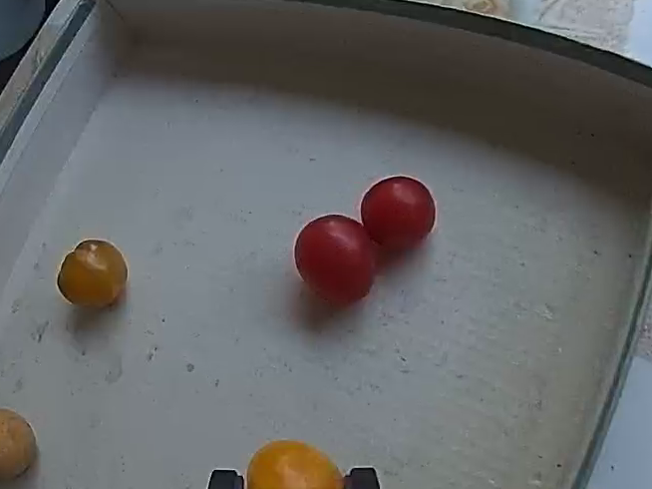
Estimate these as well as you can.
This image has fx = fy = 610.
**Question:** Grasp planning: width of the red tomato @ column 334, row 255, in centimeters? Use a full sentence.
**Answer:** The real-world width of the red tomato @ column 334, row 255 is close to 2.1 cm.

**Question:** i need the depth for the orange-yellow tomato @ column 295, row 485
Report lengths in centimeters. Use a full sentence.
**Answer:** Measured from the camera, the orange-yellow tomato @ column 295, row 485 is 11.0 cm away.

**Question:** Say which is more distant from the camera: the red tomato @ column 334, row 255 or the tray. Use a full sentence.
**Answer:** Of the red tomato @ column 334, row 255 and the tray, the one sitting further away is the tray.

